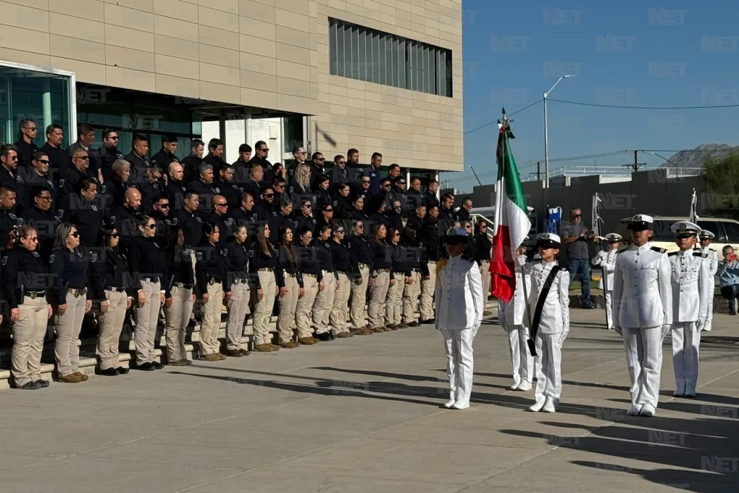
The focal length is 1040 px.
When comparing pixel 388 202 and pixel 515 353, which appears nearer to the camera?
pixel 515 353

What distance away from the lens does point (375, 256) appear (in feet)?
63.1

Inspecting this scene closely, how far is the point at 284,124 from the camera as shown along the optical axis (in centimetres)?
3020

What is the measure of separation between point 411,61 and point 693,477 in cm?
3301

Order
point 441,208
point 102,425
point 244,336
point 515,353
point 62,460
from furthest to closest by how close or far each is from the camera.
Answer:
1. point 441,208
2. point 244,336
3. point 515,353
4. point 102,425
5. point 62,460

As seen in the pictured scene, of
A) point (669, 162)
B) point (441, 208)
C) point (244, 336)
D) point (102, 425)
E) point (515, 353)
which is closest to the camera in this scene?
point (102, 425)

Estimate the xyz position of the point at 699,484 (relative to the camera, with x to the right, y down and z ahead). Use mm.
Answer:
(2390, 1721, 7498)

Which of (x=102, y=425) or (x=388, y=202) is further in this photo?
(x=388, y=202)

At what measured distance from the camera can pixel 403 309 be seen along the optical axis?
20.4 metres

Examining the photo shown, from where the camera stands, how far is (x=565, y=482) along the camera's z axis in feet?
25.0

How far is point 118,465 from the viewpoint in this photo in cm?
854

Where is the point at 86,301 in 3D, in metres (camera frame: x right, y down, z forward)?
(-3.71, 0.72, 13.66)

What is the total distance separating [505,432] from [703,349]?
26.0ft

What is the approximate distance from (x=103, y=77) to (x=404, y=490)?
13015 millimetres

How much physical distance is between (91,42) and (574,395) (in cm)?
1097

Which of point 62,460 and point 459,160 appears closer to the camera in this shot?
point 62,460

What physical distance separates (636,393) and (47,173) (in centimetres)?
797

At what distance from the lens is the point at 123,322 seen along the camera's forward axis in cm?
1438

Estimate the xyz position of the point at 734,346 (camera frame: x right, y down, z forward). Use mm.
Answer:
(5929, 1622, 16790)

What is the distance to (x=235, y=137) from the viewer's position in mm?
29219

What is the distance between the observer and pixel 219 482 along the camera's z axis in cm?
782

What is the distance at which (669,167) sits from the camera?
60586mm

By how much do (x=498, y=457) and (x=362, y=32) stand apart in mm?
29959
